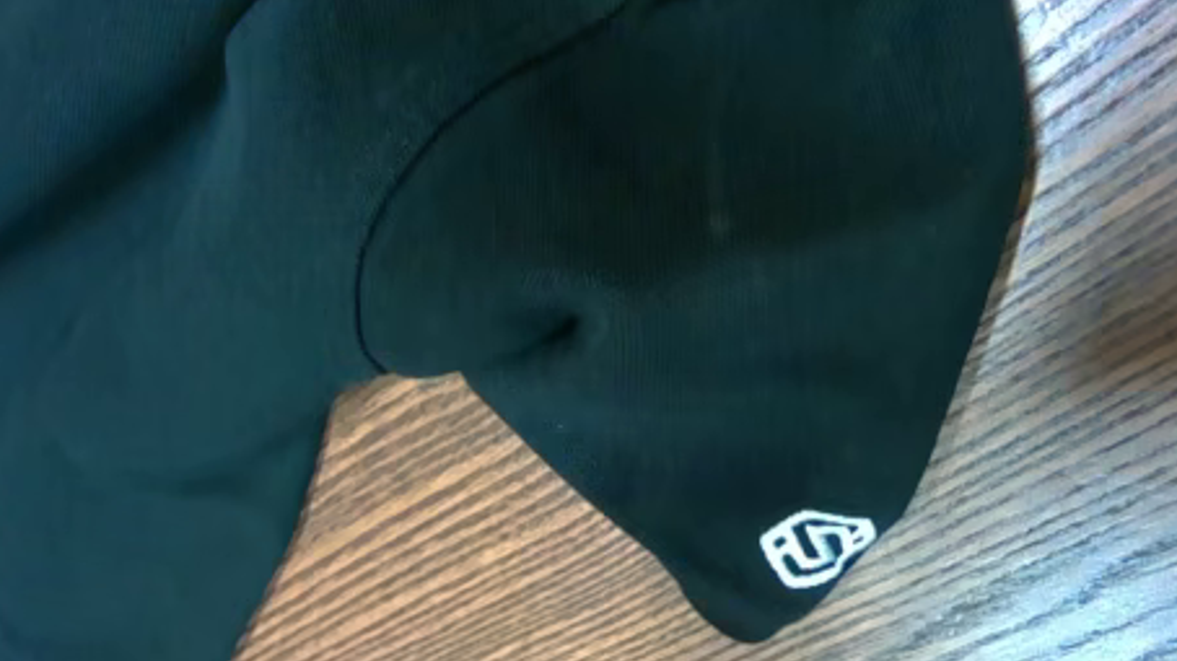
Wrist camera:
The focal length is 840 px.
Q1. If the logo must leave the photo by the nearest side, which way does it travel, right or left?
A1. right

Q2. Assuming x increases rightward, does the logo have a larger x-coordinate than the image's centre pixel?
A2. yes

